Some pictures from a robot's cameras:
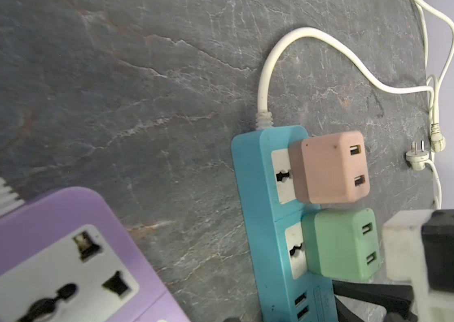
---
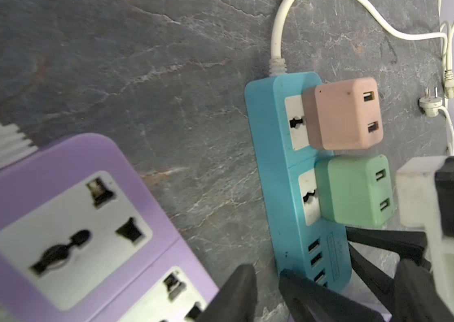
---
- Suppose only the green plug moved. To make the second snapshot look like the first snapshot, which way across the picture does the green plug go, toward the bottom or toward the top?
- Toward the bottom.
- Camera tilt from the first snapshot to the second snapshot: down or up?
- Down.
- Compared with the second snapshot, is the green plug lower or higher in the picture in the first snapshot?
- Lower.
